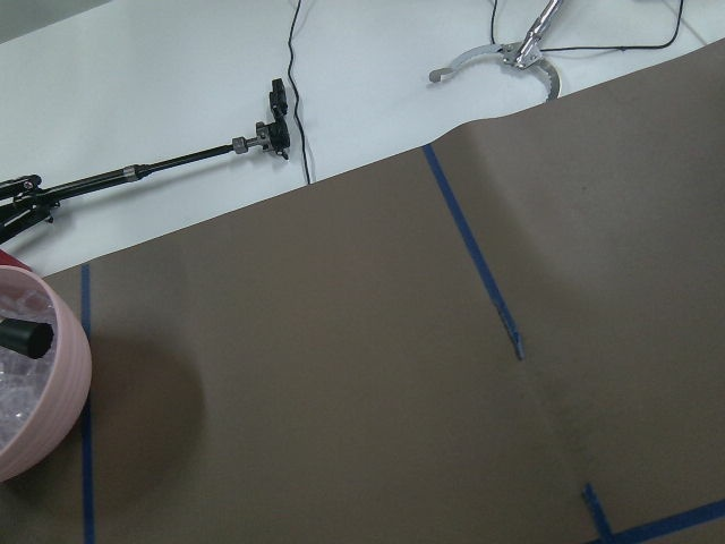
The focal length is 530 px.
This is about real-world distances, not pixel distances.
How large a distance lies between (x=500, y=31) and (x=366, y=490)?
2.136ft

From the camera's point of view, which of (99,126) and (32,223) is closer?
(32,223)

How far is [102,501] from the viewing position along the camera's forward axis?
459 millimetres

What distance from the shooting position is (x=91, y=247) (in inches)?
28.57

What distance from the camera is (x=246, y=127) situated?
0.762 m

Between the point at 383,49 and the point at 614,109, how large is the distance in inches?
14.90

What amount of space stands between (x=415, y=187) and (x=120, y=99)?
572 mm

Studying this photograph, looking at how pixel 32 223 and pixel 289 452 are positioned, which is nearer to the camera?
pixel 289 452

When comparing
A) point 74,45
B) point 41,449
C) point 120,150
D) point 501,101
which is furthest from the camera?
point 74,45

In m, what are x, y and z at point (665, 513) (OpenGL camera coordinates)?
(0.214, -0.169, -0.370)

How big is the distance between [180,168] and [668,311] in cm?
63.6

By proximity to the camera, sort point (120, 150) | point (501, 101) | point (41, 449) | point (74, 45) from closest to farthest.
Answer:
point (41, 449), point (501, 101), point (120, 150), point (74, 45)

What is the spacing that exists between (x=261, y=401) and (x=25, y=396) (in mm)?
197

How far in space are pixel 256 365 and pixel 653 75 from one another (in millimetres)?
498

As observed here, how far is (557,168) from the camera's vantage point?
1.698 ft

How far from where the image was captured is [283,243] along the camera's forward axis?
544 mm

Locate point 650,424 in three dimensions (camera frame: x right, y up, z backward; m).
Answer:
(0.218, -0.113, -0.398)

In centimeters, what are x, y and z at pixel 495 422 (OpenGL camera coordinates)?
(10.6, -11.8, -42.2)

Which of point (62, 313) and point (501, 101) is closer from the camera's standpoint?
point (62, 313)

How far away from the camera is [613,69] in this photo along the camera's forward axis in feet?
2.242

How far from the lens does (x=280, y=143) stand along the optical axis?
0.715 meters

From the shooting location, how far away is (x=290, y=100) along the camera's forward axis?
77.7 centimetres

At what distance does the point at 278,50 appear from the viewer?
825 millimetres
